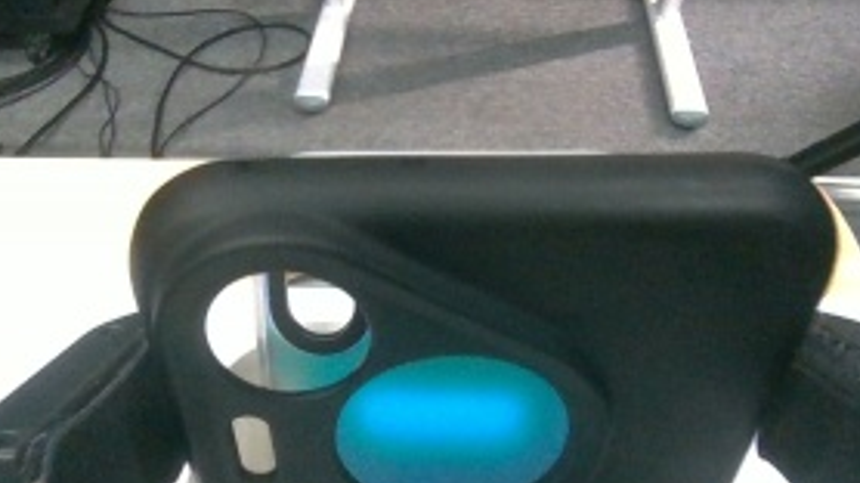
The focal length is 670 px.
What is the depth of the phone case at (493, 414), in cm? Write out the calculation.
True span ≈ 7.1 cm
Edge pixels: (184, 414), (759, 414)
Apparent span = 759 - 184 = 575 px
Depth = focal length × true span / apparent span = 670 × 7.1 / 575 = 8.3 cm
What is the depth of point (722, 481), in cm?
8.8
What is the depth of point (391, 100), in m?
1.385
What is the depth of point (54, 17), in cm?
136.5
